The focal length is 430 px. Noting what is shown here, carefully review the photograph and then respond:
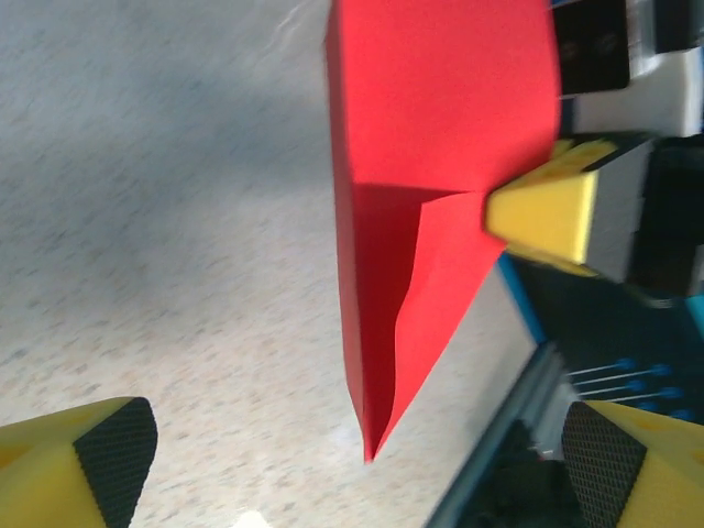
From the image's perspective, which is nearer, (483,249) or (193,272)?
(483,249)

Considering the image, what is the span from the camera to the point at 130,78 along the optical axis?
31.2 cm

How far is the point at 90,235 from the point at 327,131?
0.911ft

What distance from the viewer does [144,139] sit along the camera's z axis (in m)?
0.304

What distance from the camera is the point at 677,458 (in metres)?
0.065

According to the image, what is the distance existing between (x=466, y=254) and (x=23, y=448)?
138 millimetres

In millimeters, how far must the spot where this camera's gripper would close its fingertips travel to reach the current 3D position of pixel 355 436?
273

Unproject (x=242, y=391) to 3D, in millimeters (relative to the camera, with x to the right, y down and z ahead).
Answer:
(-74, 86, 290)

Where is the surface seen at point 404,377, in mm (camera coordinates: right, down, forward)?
(18, 40, 150)

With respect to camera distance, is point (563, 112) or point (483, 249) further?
point (563, 112)

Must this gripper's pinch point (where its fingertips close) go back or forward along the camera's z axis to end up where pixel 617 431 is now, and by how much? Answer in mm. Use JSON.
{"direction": "back", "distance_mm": 19}

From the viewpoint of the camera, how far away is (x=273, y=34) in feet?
1.501

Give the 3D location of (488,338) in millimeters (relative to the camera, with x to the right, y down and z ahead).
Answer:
(179, 98, 559)

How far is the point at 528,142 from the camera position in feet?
0.559

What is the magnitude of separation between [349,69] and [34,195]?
0.205 meters

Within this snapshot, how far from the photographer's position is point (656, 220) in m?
0.178

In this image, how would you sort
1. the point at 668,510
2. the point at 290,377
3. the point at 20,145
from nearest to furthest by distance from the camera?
the point at 668,510
the point at 20,145
the point at 290,377

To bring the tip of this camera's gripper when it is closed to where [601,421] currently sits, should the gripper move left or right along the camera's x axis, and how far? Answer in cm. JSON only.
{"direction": "right", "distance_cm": 4.5}

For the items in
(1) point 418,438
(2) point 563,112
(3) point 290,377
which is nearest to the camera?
(2) point 563,112

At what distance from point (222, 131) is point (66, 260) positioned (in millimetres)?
169

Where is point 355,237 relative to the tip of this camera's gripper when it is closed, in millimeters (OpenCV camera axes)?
(0, -43, 51)

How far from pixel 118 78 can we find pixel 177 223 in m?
0.116

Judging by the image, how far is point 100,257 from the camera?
255 millimetres

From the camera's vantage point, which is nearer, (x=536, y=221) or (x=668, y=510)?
(x=668, y=510)

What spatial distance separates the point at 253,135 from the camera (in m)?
0.383

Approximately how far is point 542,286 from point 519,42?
59.0 cm

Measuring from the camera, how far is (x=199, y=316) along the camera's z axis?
0.940ft
